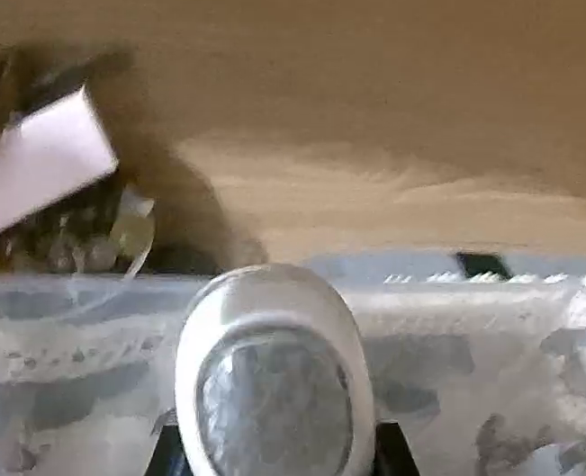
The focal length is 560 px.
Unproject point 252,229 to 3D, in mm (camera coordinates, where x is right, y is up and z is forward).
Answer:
(-25, 6, 338)

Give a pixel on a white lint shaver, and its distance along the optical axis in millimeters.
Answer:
(274, 431), 94 millimeters

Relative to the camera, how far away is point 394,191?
35.1 centimetres

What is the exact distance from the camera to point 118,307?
0.624 feet

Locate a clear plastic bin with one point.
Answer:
(67, 306)

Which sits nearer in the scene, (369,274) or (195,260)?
(369,274)

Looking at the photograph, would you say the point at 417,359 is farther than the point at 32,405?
Yes

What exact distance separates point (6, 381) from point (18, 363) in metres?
0.010

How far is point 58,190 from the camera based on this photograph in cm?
19.8

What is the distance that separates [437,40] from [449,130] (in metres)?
0.064

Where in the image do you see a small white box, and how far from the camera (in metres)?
[22, 170], 0.189 metres

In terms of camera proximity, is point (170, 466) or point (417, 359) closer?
point (170, 466)

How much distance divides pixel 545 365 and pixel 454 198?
0.427ft

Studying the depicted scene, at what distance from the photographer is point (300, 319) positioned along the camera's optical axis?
0.103 m

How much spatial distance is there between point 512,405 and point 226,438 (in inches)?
8.81

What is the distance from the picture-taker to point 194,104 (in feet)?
0.905

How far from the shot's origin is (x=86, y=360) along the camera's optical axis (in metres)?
0.210

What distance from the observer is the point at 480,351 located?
295 millimetres

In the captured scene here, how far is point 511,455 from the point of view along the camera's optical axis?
243 mm

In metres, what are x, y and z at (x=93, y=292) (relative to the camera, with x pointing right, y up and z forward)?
(-0.066, -0.017, 0.174)
